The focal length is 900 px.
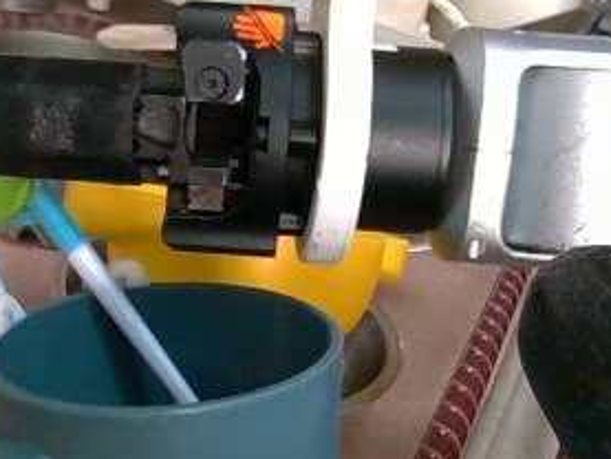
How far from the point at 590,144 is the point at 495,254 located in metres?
0.032

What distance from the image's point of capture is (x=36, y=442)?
0.574ft

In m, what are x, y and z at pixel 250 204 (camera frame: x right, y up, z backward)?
(-0.013, 0.006, -0.202)

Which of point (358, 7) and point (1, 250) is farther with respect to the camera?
point (1, 250)

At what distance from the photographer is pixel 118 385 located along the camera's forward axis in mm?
227

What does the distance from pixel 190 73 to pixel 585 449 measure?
121 millimetres

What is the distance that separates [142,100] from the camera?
194 millimetres

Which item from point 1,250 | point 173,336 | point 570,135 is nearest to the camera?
point 570,135

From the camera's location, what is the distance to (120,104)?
19.2 cm

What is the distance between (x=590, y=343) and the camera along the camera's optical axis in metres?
0.093

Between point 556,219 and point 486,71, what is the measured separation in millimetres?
38

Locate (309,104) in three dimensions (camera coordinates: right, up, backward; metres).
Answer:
(0.001, 0.028, -0.199)

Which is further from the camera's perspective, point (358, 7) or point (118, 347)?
point (118, 347)

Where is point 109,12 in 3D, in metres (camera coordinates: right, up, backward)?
(-0.192, 0.213, -0.849)

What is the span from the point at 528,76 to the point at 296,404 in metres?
0.090

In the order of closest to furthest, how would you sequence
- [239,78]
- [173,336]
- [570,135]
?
[239,78] → [570,135] → [173,336]

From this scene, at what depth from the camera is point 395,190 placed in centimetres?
20.9

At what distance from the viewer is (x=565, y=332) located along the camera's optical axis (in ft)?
0.321

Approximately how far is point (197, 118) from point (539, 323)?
0.108 metres

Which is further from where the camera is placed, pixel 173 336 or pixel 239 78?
pixel 173 336

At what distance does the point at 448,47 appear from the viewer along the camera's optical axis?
8.56 inches

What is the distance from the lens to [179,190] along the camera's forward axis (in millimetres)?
201

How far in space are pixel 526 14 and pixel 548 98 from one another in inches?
23.68
